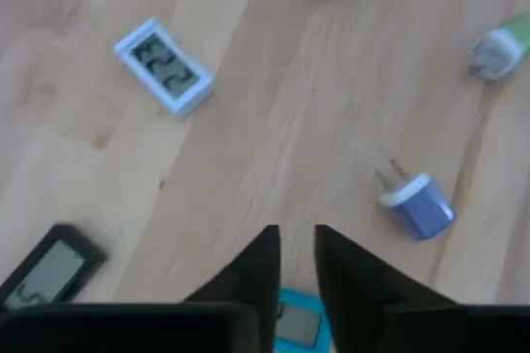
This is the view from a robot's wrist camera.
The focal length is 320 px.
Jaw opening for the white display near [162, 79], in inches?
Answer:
1.4 inches
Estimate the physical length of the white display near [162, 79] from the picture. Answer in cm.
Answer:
6.4 centimetres
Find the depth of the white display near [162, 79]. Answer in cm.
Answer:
20.8 centimetres
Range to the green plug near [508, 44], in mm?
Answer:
210 millimetres
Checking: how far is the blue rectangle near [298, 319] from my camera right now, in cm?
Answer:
18.9 centimetres
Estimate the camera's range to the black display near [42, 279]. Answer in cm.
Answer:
18.1 centimetres
